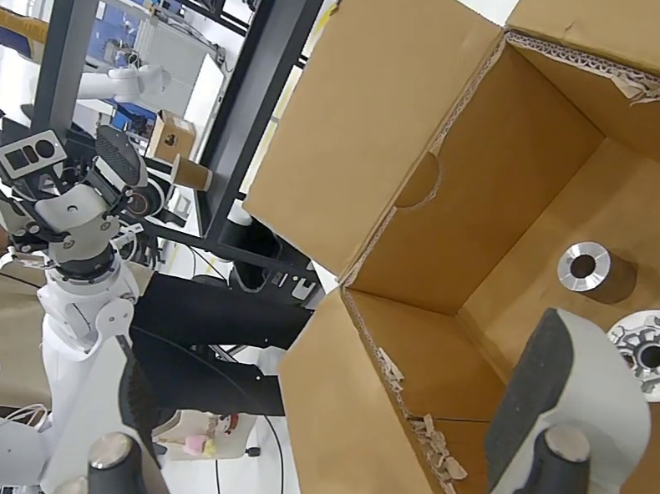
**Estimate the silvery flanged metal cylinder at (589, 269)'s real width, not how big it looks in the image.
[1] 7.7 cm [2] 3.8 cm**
2

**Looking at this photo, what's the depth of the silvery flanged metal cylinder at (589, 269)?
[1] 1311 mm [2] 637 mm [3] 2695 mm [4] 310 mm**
4

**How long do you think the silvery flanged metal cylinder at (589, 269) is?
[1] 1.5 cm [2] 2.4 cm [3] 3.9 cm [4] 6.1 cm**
4

